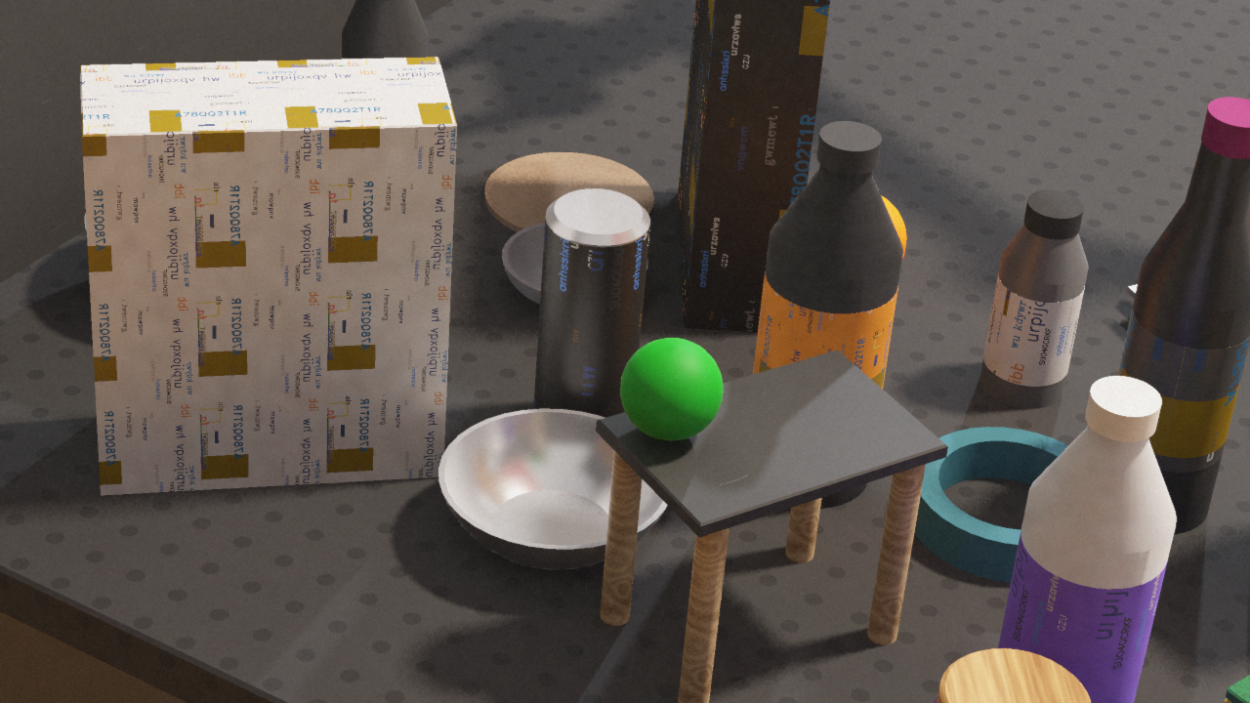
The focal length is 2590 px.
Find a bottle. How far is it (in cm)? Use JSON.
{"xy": [1096, 547], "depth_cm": 109.7}
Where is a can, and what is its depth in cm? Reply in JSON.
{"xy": [590, 300], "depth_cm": 130.2}
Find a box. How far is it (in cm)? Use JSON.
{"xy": [269, 270], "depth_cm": 124.4}
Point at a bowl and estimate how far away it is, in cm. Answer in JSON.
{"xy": [537, 487], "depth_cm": 132.3}
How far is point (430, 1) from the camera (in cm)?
176.4
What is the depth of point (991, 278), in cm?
153.4
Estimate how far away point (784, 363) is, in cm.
129.2
